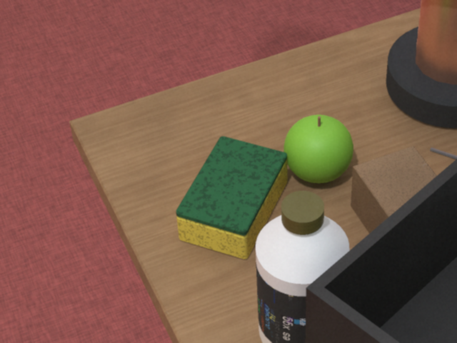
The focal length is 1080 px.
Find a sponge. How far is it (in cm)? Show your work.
Position in the image: (232, 196)
Edge pixels: (205, 247), (258, 145)
Size in pixels = √((258 - 205)² + (247 - 145)²) = 115 px
Physical size ≈ 10.4 cm
Depth = focal length × physical size / size in pixels = 1080 × 10.4 / 115 = 97.7 cm
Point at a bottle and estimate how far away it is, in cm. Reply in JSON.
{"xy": [293, 264], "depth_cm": 76.0}
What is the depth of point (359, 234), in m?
0.921
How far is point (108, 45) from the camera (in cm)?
229.7
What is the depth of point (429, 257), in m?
0.850
